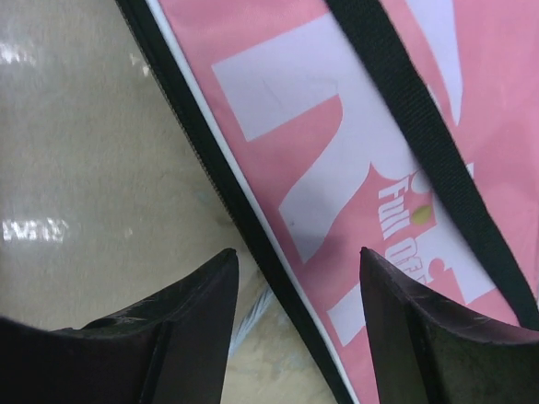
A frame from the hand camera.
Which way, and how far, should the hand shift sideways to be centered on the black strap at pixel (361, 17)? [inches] 0.9 inches to the right
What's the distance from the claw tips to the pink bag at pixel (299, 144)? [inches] 1.8 inches
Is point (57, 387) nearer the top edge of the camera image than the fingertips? no
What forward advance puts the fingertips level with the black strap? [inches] 2.2 inches
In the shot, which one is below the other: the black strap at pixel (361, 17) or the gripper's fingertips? the gripper's fingertips
